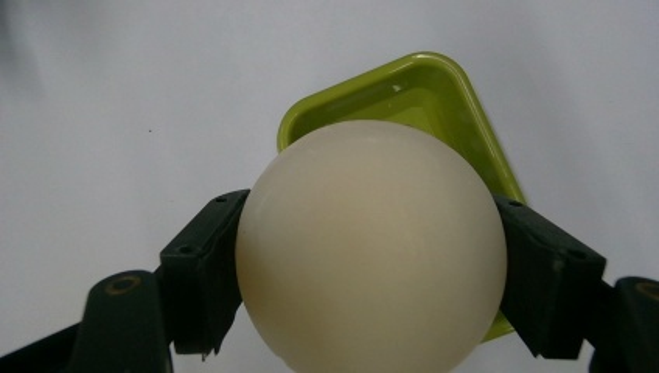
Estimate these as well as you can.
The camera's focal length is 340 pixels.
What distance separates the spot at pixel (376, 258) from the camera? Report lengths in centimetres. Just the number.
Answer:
7.1
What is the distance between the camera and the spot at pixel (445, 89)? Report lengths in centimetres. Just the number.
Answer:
15.9
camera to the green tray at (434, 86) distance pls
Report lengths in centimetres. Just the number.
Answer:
16.4
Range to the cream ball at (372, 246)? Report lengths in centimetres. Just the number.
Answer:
7.1
